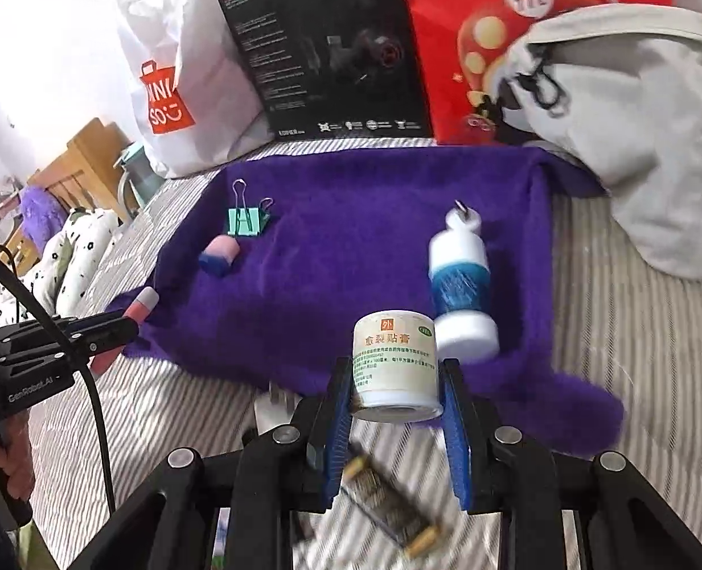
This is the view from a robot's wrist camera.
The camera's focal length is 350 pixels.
Is it the case that the white bottle at pixel 462,285 lies farther from the camera than the white jar at pixel 394,364?
A: No
B: Yes
Answer:
B
Is it the case that pixel 304,210 lies farther from the camera than pixel 518,308?
A: No
B: Yes
Answer:
B
Is it the case that pixel 678,126 lies farther from the camera than pixel 170,352?
A: Yes
B: No
Answer:
B
Is it the case that pixel 437,135 lies farther from the camera than pixel 497,56?
A: No
B: Yes
Answer:
B
How far does pixel 237,304 lie from the point of view of this shot?
A: 28.1 centimeters
B: 16.6 centimeters
Answer:
A
Q: distance between pixel 497,56 and the white jar at pixel 394,364?
A: 37.0 centimeters
B: 26.0 centimeters
Answer:
B
